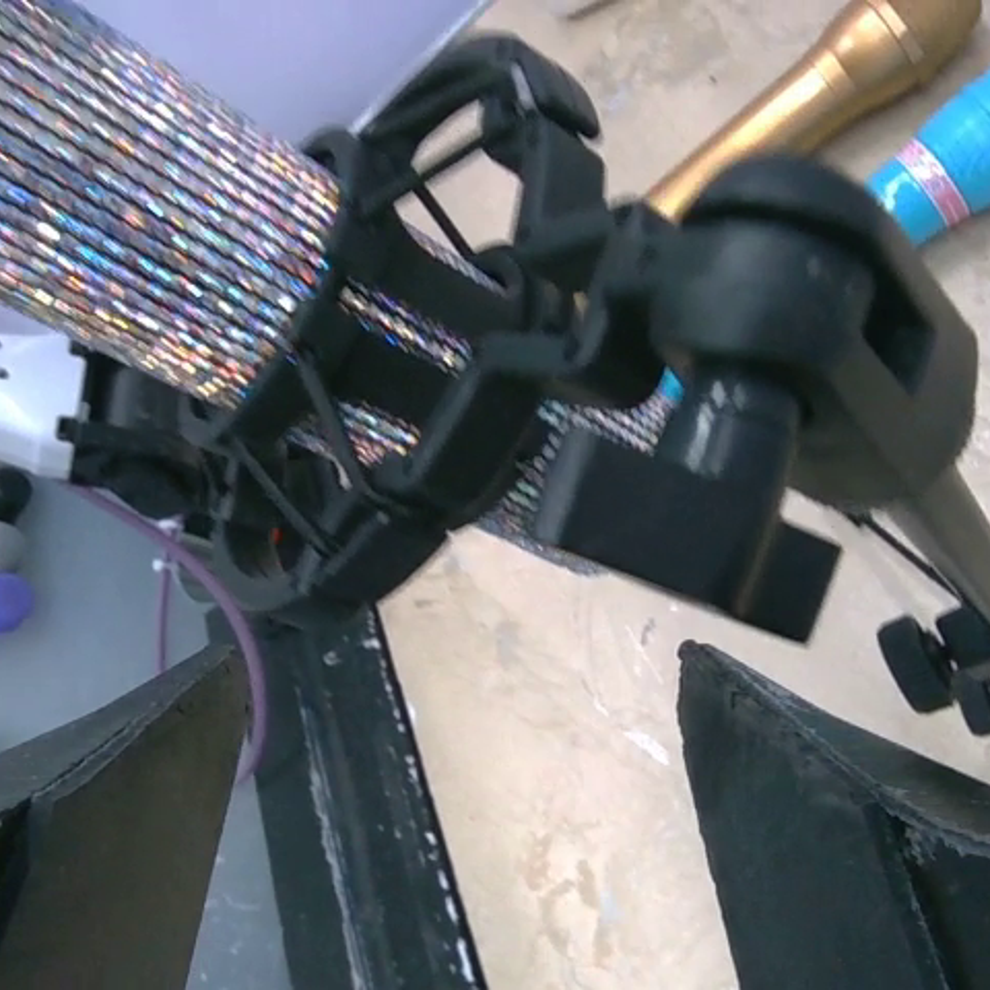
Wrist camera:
Would swinging the camera right bring the gold microphone closer to the middle of the image? Answer: yes
Suppose a grasp at the current spot misses the gold microphone. Seen from the camera, which side of the empty grasp is the gold microphone on, left or right? Answer: right
